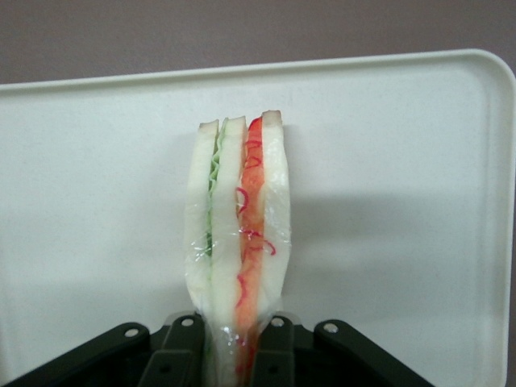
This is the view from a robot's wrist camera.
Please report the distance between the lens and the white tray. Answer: Approx. 21.2 centimeters
